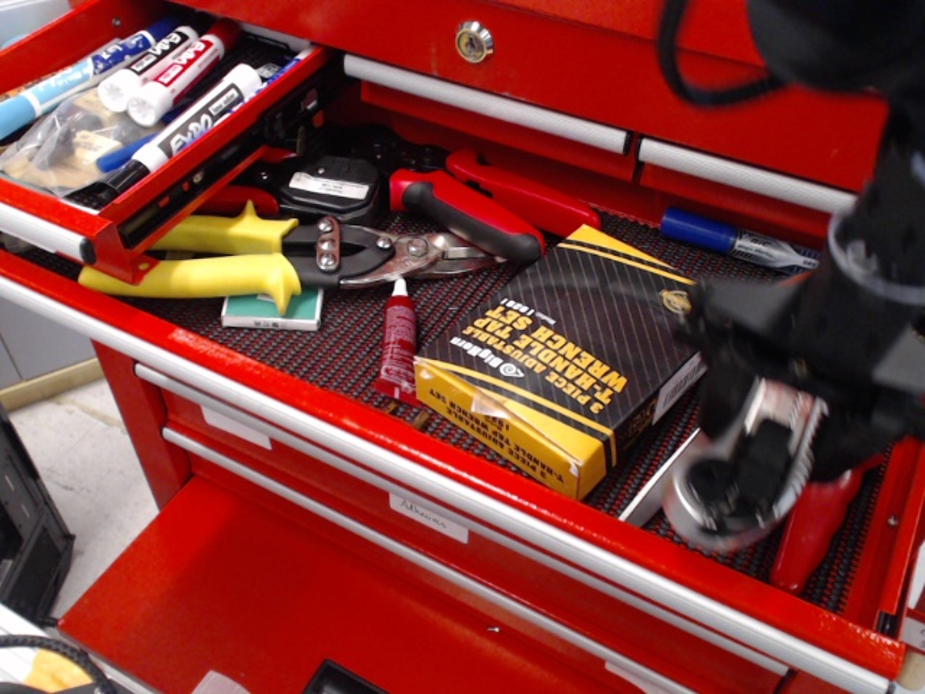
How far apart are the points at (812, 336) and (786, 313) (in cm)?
1.7
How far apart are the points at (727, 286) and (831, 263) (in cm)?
4.3
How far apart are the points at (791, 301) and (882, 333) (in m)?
0.037
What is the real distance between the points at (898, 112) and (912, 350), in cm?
9.0
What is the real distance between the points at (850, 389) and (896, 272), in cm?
6.8
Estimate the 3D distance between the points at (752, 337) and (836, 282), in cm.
5.3
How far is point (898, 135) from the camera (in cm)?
23.3
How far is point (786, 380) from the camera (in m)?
0.311
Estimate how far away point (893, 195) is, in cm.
23.9
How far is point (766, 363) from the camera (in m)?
0.310
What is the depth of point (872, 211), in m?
0.248
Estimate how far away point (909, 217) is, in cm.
23.6
